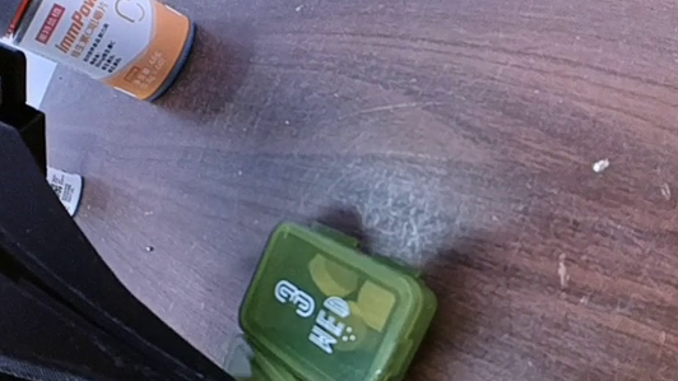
Can you estimate how wide the lid at pixel (343, 317) actually is (cm)? No need to be exact. Tell me briefly.
Answer:
Approximately 3cm.
